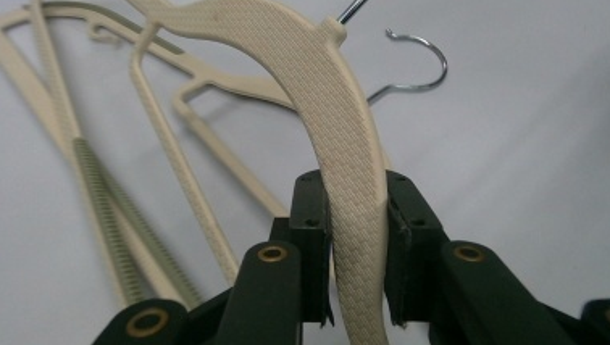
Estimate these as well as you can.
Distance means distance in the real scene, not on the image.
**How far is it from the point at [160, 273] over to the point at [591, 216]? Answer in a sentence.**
The distance of the point at [160, 273] from the point at [591, 216] is about 204 mm.

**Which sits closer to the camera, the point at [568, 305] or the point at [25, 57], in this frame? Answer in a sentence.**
Comparing how far the point at [568, 305] and the point at [25, 57] are from the camera, the nearer is the point at [568, 305].

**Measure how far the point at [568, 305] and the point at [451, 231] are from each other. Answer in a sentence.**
Between the point at [568, 305] and the point at [451, 231], the distance is 56 mm.

